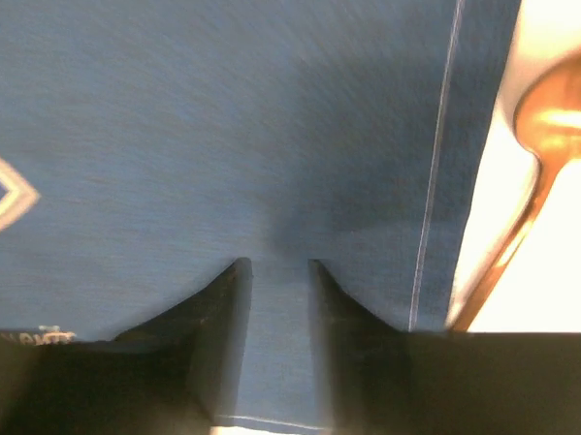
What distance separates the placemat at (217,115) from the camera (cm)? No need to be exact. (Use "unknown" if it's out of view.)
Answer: 15 cm.
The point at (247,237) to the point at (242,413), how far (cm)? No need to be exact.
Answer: 14 cm.
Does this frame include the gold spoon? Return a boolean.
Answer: True
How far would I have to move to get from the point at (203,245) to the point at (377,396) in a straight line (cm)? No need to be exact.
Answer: 12 cm.
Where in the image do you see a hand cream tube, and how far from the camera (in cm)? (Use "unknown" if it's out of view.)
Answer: unknown
